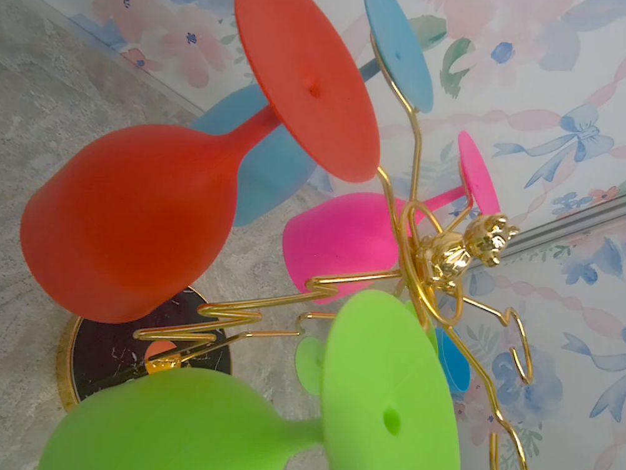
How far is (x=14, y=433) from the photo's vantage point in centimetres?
30.4

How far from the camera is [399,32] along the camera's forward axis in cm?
25.9

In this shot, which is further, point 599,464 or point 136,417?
point 599,464

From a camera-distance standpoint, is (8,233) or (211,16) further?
(211,16)

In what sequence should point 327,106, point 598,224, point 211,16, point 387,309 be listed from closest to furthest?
point 387,309
point 327,106
point 211,16
point 598,224

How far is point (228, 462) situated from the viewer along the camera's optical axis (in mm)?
149

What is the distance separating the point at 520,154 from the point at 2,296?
2.349 ft

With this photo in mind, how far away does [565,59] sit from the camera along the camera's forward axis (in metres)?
0.554

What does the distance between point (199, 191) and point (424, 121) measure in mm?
512

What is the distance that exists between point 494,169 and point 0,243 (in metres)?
0.696

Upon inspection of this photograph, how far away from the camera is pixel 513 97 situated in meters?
0.604

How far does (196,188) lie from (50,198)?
0.073 m

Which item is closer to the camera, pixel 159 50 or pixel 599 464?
pixel 159 50

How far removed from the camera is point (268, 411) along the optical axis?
165 mm

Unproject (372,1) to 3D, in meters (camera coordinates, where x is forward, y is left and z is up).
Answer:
(0.236, -0.033, 0.115)

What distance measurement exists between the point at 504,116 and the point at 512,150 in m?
0.085

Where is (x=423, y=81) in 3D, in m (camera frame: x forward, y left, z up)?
(0.268, -0.070, 0.088)

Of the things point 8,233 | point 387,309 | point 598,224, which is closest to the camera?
point 387,309

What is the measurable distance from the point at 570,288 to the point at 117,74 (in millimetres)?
866

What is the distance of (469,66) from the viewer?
0.560 m

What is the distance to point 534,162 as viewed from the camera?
723mm

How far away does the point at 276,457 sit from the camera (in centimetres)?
15.0

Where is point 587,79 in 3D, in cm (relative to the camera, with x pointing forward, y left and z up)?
(57.9, -38.4, 20.1)
